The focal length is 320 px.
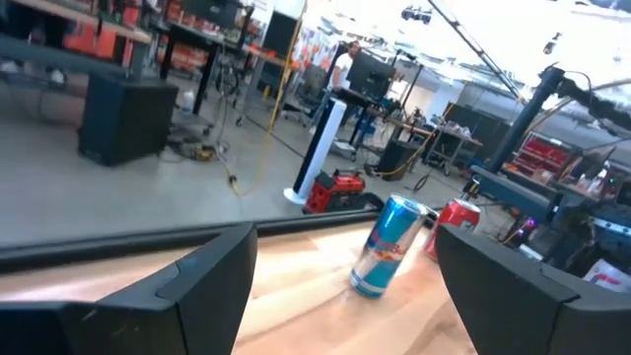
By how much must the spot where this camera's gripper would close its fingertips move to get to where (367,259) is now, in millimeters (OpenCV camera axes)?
(53, 83, 301)

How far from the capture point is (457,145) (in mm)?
4695

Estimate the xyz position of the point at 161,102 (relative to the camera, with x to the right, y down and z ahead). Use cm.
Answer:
(-110.7, -55.4, 223.8)

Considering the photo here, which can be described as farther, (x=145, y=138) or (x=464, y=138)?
(x=464, y=138)

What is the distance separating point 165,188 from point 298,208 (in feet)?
3.191

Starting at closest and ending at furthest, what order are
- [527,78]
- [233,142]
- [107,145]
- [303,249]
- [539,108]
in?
[303,249] < [539,108] < [107,145] < [233,142] < [527,78]

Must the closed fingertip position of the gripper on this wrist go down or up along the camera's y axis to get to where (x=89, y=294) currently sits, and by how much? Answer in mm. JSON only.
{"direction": "down", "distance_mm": 76}

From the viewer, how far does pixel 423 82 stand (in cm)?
495.2

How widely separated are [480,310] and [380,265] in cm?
32.9

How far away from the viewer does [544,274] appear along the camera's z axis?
6.9 centimetres

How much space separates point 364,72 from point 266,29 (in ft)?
3.972

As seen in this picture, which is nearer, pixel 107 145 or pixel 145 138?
pixel 107 145

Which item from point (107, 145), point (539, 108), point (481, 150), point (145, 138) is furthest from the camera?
point (481, 150)

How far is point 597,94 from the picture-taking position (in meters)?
1.025

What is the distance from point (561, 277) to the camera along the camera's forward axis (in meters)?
0.068

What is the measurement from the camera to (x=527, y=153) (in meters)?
4.496

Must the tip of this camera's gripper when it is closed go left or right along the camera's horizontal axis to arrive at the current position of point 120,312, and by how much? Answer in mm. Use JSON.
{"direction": "left", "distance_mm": 37}

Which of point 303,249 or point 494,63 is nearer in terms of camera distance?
point 303,249

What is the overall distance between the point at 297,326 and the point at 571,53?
480.3 cm

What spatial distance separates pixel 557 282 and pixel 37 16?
2.945m

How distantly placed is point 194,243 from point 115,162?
2.010 metres

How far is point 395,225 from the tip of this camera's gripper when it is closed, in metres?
0.292

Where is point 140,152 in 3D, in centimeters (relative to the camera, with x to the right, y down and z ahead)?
(-125.2, -19.9, 223.6)

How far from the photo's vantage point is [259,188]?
102.06 inches

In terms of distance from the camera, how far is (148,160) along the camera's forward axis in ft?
7.502

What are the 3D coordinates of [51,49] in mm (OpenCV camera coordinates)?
(-1701, -835, 2016)

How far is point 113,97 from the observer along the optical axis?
1.840m
